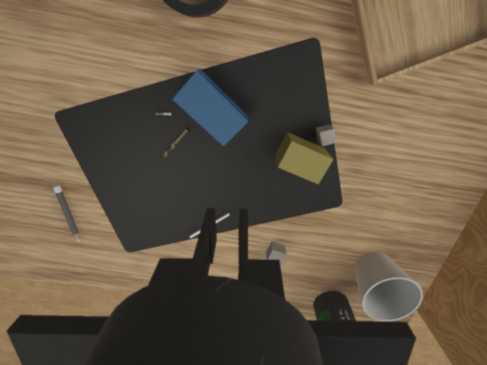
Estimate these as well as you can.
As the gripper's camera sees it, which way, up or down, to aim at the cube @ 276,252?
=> down
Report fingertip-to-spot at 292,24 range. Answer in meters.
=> about 0.320 m
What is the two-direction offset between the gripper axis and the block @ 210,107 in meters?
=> left 0.040 m, then up 0.014 m
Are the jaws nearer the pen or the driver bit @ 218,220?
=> the driver bit
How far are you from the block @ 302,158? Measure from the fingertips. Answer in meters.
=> about 0.266 m
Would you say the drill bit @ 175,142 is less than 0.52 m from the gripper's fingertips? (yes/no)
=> yes
